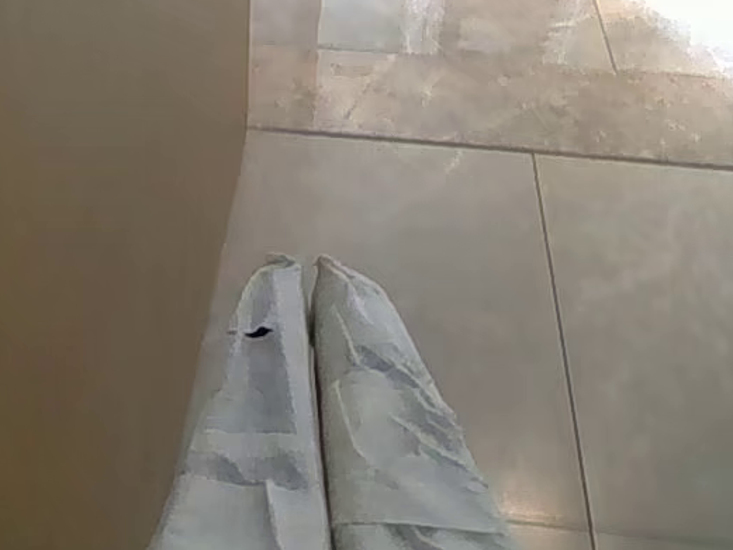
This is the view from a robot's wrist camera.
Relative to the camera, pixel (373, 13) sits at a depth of 1.61 meters.
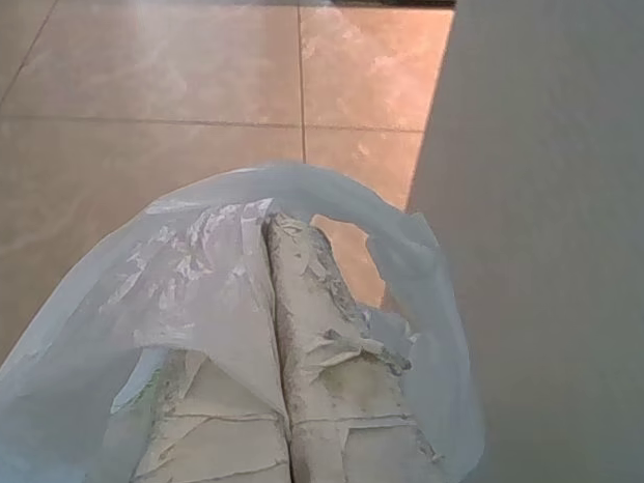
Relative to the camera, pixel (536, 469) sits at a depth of 0.35 meters.
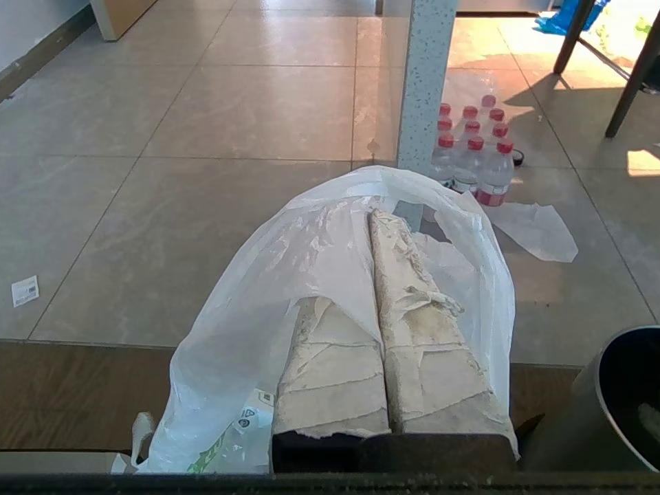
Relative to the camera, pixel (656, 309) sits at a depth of 0.90 meters.
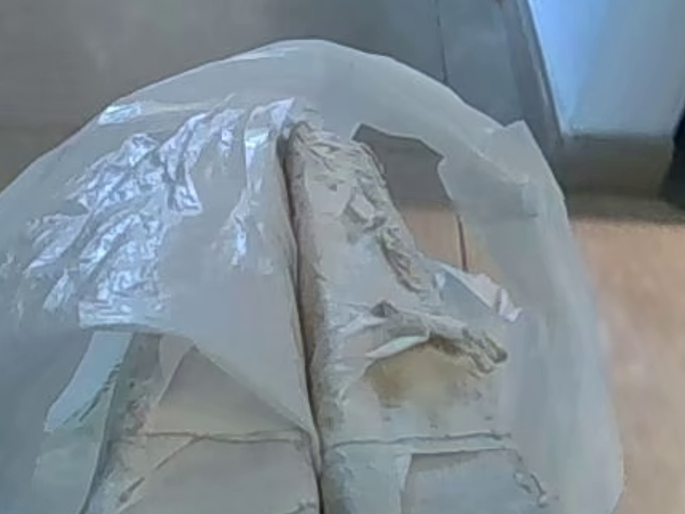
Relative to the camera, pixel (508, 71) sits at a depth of 1.19 meters.
